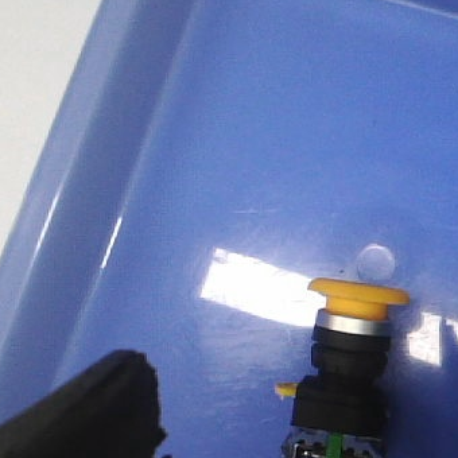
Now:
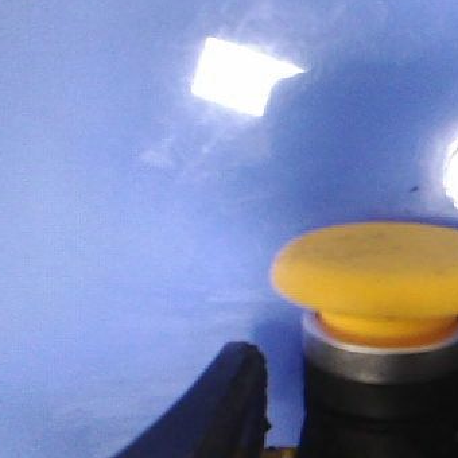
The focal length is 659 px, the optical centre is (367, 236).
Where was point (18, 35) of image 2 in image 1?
[163, 209]
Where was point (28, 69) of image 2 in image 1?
[166, 223]
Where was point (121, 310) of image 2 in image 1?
[200, 335]
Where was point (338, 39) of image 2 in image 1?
[306, 206]
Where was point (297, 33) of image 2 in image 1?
[287, 204]
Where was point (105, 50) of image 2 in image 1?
[201, 214]
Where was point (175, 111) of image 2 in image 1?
[231, 239]
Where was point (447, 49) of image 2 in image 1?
[354, 209]
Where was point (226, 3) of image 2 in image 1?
[256, 192]
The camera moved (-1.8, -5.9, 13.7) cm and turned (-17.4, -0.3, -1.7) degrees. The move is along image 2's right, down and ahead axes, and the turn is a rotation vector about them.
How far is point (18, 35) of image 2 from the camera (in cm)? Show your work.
Match in image 1: (163, 209)
Lens distortion: small
Without the rotation = (163, 209) rotated by (17.4, 0.3, 1.7) degrees = (158, -7)
Shift in x = 158 - 18 = 140 px
Pixels from centre = 158 - 367 = -209 px
Depth = (focal length × move right - pixels from centre × move ahead) / shift = (659 × (-1.8) - (-209) × 13.7) / 140 = (-1186.2 - (-2863.3)) / 140 = 1677.1 / 140 = 12.0 cm
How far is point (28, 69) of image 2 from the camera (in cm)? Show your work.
Match in image 1: (166, 223)
Lens distortion: small
Without the rotation = (166, 223) rotated by (17.4, 0.3, 1.7) degrees = (162, 9)
Shift in x = 162 - 28 = 134 px
Pixels from centre = 162 - 367 = -205 px
Depth = (focal length × move right - pixels from centre × move ahead) / shift = (659 × (-1.8) - (-205) × 13.7) / 134 = (-1186.2 - (-2808.5)) / 134 = 1622.3 / 134 = 12.1 cm
